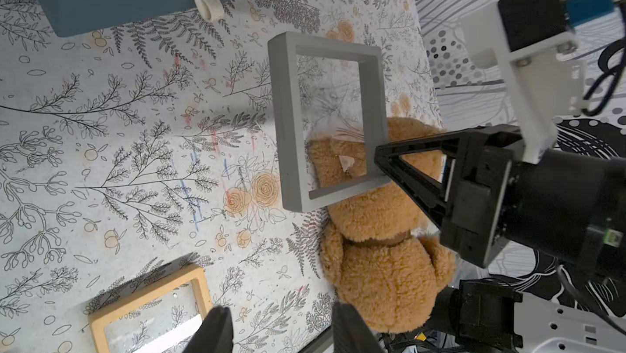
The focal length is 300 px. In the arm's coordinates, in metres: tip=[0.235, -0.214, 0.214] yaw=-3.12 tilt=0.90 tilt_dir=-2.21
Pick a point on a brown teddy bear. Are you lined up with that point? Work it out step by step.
Brown teddy bear: at (388, 270)
Going straight down, the gripper lands at: (132, 253)
Gap right in the image: about 0.258 m
Gap up in the image: about -0.031 m
Image right, in the arm's axes = (cos(yaw), sin(yaw)) = (cos(-3.12), sin(-3.12)) = (-1.000, -0.022)
Image up, in the arm's axes = (-sin(yaw), cos(yaw)) = (0.022, -1.000)
Move = gap right * image right + gap up * image up = 0.258 * (-1.000, -0.022) + (-0.031) * (0.022, -1.000) = (-0.259, 0.025) m
Target = tip + move = (0.235, -0.214) + (-0.259, 0.025) = (-0.024, -0.189) m
Length of the move = sqrt((-0.259)^2 + 0.025^2) = 0.260 m
Lined up (within 0.02 m)? 0.260 >= 0.02, so no
